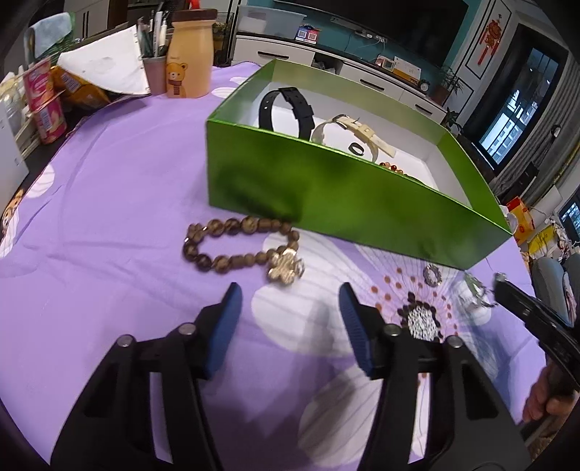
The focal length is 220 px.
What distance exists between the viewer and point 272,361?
0.11 meters

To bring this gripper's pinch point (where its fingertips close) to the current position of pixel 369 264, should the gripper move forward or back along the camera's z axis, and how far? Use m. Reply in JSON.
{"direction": "forward", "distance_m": 0.036}

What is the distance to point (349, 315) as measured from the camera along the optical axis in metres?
0.10

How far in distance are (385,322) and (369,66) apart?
1958 mm

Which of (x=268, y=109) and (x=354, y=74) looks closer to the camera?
(x=268, y=109)

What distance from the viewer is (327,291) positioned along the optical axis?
0.14 meters

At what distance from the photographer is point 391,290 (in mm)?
158

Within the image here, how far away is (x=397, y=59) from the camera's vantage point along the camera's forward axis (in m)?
1.46

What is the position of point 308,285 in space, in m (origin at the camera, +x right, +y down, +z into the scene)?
(0.012, 0.037, 0.145)

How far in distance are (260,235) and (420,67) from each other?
8.052 feet

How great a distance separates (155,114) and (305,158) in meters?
0.23

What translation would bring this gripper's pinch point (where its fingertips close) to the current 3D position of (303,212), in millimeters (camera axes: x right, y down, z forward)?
(9, -47, 23)

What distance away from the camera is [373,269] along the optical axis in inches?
6.51

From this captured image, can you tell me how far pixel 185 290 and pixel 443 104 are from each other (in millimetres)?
2717

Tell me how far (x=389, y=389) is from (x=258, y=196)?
0.13 meters

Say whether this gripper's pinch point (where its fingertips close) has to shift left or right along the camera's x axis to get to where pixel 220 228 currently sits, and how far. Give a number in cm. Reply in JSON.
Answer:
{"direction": "left", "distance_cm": 4.6}

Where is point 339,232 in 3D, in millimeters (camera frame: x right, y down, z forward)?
(38, 2, 167)

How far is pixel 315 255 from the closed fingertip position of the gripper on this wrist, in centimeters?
3.8

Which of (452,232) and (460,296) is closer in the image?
(452,232)

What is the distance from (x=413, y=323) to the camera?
0.14 metres

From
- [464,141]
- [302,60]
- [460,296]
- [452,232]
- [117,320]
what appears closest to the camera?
[117,320]

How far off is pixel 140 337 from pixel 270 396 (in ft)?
0.27

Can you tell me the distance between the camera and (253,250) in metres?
0.15

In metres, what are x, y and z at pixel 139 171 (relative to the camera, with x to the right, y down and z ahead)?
(-0.135, -0.052, 0.162)

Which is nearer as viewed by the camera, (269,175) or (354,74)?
(269,175)

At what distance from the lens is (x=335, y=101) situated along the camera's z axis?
26.3 cm

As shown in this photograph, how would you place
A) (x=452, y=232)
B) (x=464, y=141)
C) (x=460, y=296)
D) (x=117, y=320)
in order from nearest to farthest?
(x=117, y=320) < (x=452, y=232) < (x=460, y=296) < (x=464, y=141)
